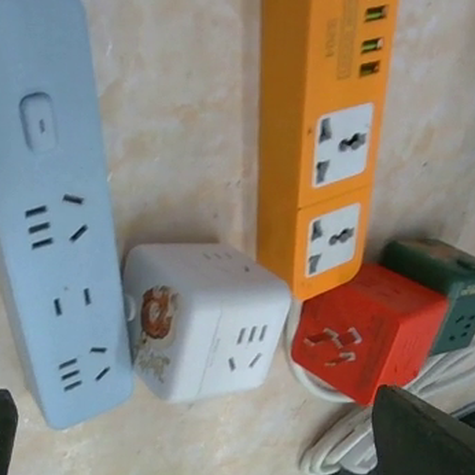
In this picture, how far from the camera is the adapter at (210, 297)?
0.239 m

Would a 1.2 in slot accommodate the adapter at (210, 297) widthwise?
no

